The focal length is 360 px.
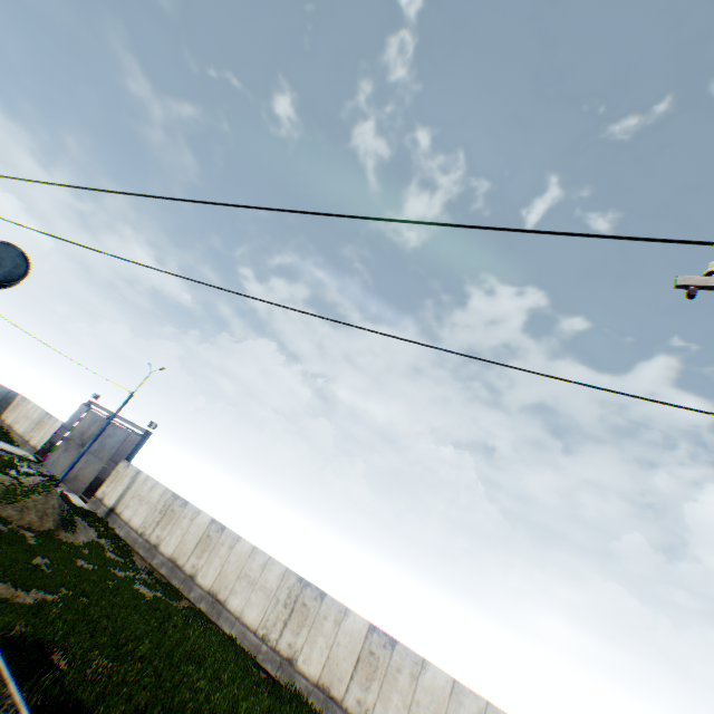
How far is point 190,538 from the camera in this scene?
68.4ft

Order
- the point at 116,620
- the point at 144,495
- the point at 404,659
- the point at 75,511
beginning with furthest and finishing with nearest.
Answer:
the point at 144,495
the point at 75,511
the point at 404,659
the point at 116,620

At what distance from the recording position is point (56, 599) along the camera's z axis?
12539 mm

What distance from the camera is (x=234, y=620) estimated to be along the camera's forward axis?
56.4ft

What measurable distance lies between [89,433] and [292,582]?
2437 centimetres

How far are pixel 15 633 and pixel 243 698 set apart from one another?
7351 millimetres

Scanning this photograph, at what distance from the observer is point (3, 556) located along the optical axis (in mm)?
12562

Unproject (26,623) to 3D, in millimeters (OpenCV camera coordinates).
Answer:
(-9729, 7826, 10500)

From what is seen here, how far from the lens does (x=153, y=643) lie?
40.2ft

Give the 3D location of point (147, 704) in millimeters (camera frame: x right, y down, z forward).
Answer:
(-5571, 9255, 9508)

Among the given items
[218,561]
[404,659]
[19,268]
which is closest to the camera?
[19,268]

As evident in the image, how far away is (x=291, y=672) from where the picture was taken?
49.7 feet

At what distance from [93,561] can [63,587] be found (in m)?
3.82

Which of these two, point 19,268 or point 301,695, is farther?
point 301,695

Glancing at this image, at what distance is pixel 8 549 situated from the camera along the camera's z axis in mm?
13336

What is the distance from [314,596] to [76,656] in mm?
9220

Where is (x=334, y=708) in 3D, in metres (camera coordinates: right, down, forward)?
(-0.89, 13.75, 13.95)

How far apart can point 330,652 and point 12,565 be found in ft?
40.6

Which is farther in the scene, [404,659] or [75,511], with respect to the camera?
[75,511]

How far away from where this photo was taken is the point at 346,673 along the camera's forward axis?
14500 mm

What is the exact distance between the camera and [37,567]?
13.5 metres

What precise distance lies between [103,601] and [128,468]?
47.9 ft

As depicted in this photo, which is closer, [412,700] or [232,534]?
[412,700]
